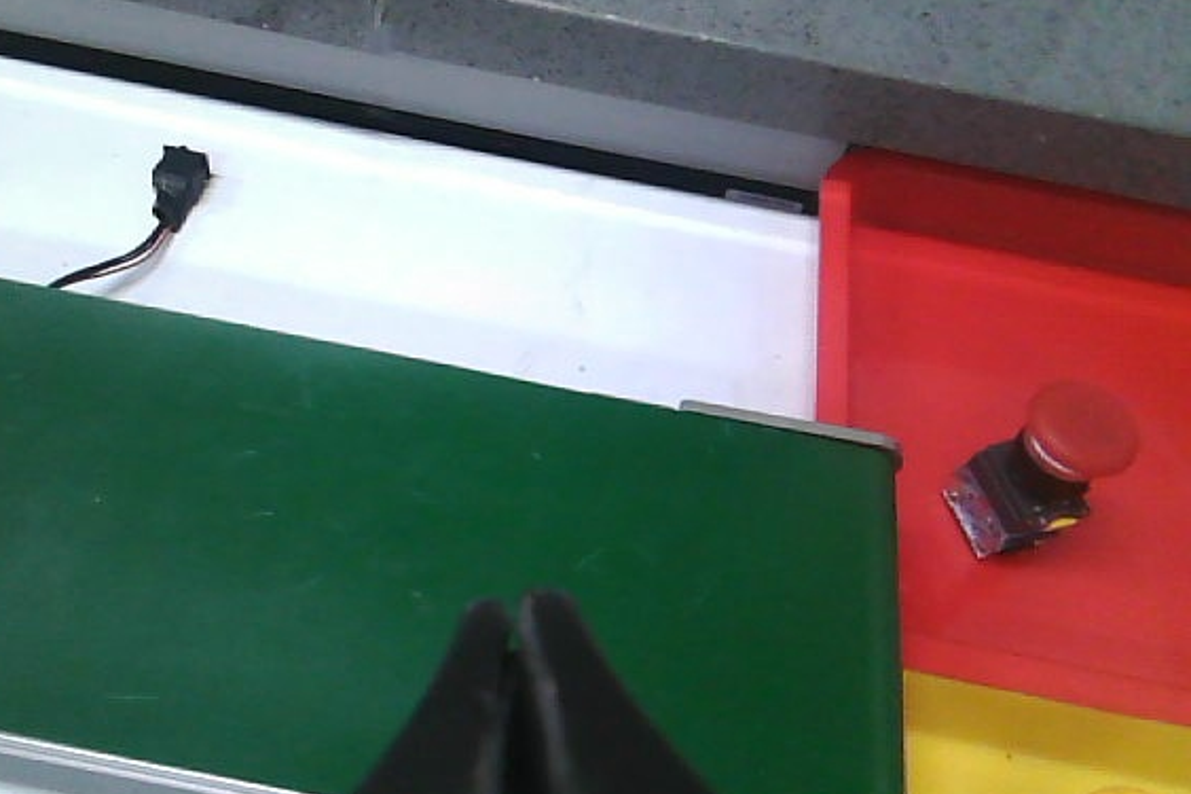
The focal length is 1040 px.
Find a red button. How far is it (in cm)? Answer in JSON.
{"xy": [1079, 439], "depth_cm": 36.4}
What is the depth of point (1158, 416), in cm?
46.8
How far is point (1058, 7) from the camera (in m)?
0.470
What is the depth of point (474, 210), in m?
0.501
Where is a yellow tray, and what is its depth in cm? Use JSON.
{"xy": [995, 756], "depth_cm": 37.7}
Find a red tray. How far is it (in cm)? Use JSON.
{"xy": [972, 286], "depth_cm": 50.0}
